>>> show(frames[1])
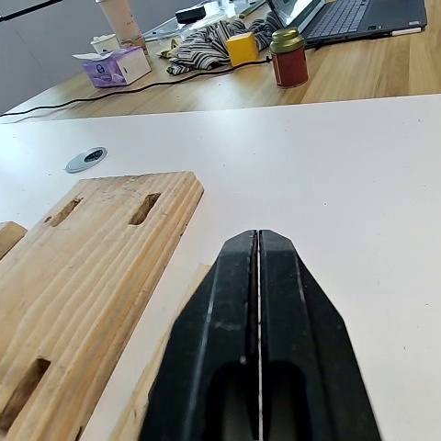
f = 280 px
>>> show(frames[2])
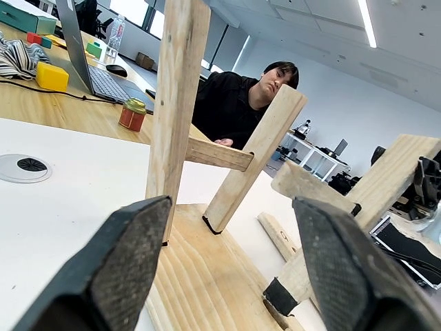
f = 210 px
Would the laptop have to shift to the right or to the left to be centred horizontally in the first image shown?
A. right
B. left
B
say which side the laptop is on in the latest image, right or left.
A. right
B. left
B
